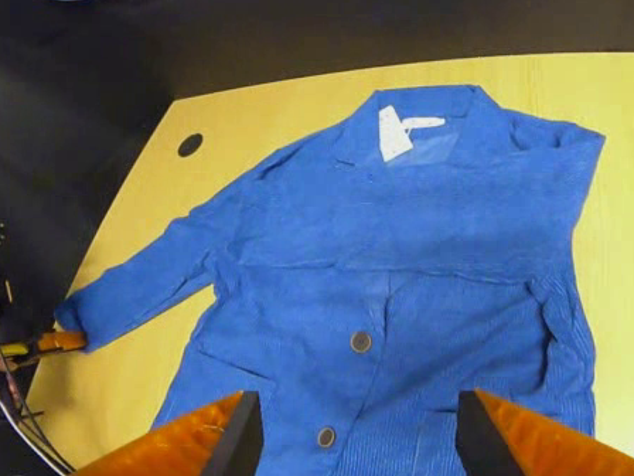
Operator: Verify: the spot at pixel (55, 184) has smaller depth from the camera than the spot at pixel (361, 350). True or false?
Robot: False.
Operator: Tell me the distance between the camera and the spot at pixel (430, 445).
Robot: Somewhere near 0.349m.
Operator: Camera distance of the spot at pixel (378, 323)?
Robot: Its depth is about 0.434m.
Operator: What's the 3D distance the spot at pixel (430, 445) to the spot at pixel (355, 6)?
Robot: ~0.573m
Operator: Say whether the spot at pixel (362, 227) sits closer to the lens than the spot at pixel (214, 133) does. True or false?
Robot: True.
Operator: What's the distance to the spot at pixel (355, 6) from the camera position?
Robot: I'd say 0.516m.
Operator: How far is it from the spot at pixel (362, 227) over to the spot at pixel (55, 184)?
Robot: It comes to 0.863m.
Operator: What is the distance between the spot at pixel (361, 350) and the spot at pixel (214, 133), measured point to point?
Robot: Roughly 0.519m.
